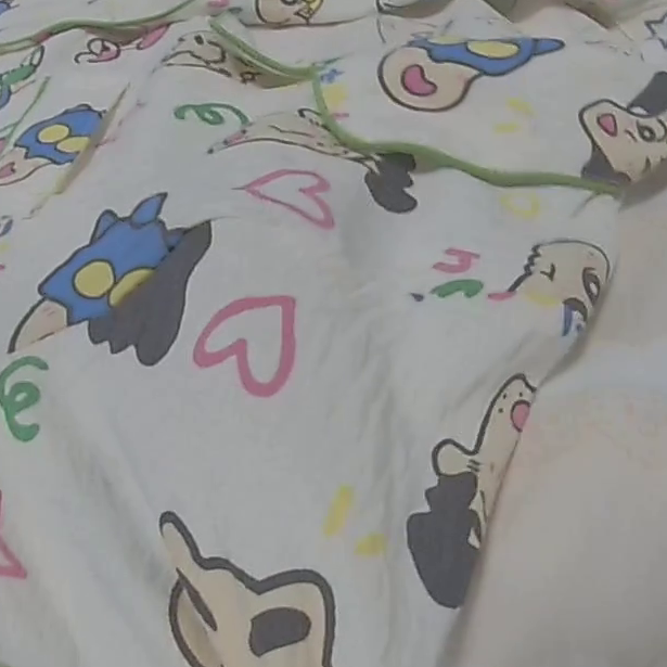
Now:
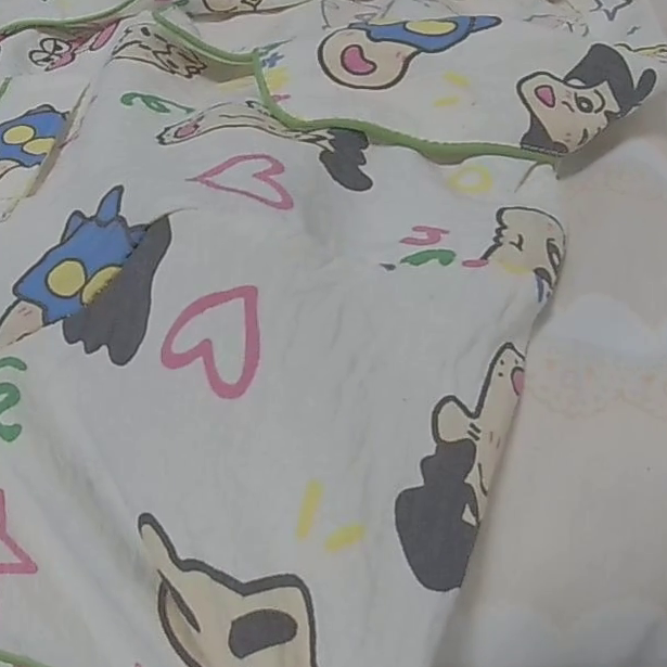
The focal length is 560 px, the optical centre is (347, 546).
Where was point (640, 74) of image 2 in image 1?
out of view
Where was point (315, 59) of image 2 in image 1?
[374, 76]
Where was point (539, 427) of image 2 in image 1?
[619, 473]
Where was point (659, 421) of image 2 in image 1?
out of view
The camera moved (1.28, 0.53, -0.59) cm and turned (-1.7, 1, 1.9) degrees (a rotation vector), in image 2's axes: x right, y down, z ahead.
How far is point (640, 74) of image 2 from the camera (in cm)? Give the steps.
Match in image 1: out of view, so can't triangulate
Depth by eye ≈ 13.8 cm
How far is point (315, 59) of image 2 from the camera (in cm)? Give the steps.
Match in image 1: (374, 76)
Lens distortion: too large to triangulate
Depth by eye ≈ 14.0 cm
